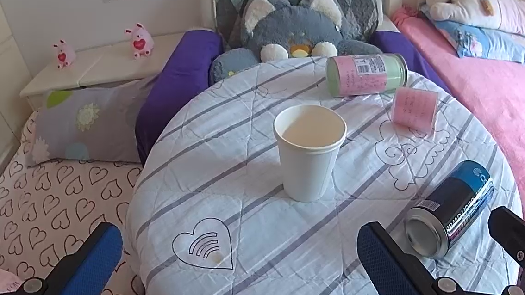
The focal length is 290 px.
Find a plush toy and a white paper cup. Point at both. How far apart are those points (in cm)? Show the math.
Plush toy: pixel (278, 29), depth ≈ 95.6 cm
White paper cup: pixel (309, 133), depth ≈ 31.8 cm
Offset across the image ≈ 39.9 cm
Depth offset = 95.6 - 31.8 = 63.8 cm
Straight-line distance = √(offset across the image² + depth offset²) = √(39.9² + 63.8²) = 75.2 cm
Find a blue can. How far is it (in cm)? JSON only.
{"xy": [433, 225], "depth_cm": 21.7}
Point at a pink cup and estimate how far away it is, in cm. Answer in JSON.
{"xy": [415, 106], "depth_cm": 35.1}
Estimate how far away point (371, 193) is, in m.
0.315
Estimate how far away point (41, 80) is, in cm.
130.7
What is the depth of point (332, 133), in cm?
29.1
